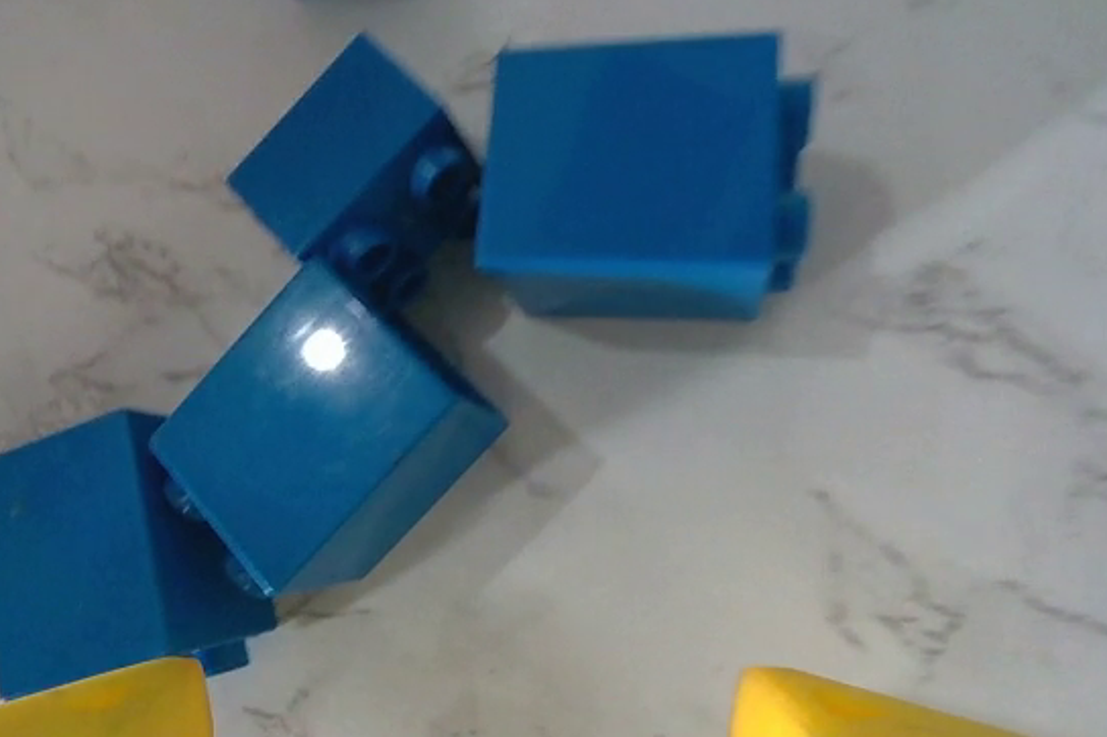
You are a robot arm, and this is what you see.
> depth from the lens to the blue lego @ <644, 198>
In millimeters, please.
104mm.
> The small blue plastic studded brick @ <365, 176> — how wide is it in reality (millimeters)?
32mm.
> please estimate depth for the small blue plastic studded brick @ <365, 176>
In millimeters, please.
116mm.
